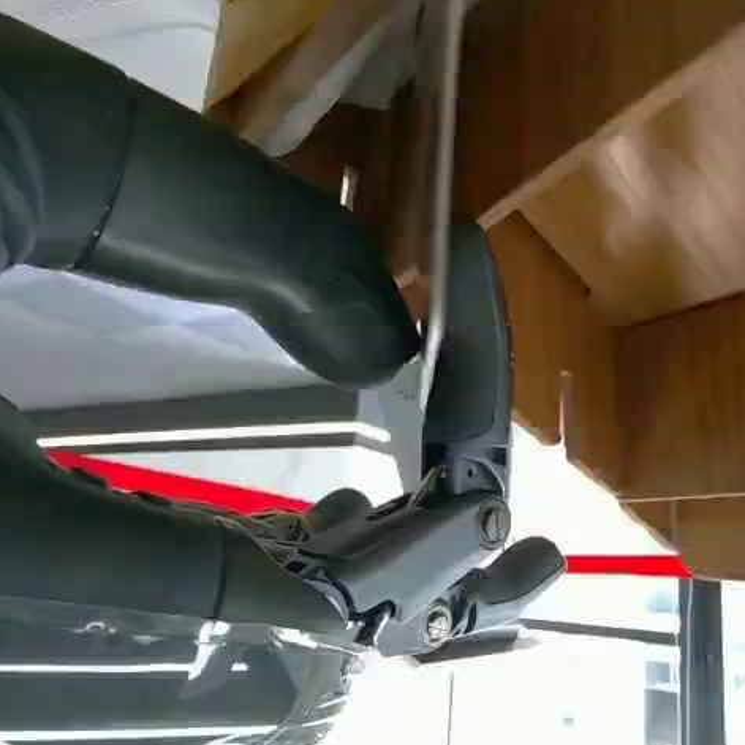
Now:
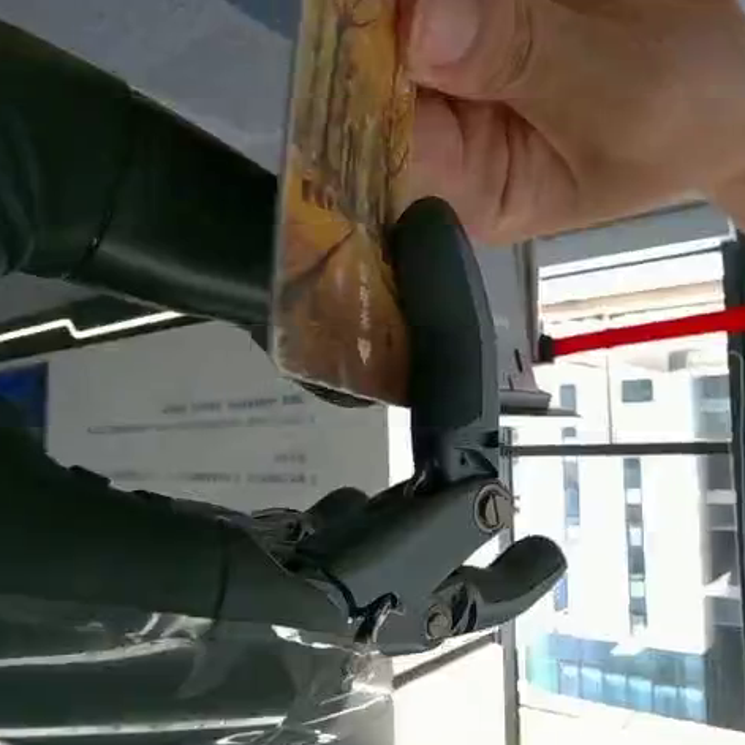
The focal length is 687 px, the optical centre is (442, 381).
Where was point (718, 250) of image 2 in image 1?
hidden
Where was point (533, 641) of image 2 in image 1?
out of view
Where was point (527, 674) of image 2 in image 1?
out of view
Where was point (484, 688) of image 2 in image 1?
out of view
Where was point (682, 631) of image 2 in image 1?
out of view
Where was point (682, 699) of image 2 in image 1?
out of view
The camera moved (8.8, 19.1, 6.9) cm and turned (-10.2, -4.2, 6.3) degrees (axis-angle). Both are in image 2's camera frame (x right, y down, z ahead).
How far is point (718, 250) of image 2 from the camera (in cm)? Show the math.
Match in image 1: hidden, so can't triangulate
Estimated depth ≈ 337.7 cm
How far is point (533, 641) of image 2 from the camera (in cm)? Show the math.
Match in image 1: out of view, so can't triangulate
Estimated depth ≈ 405.5 cm
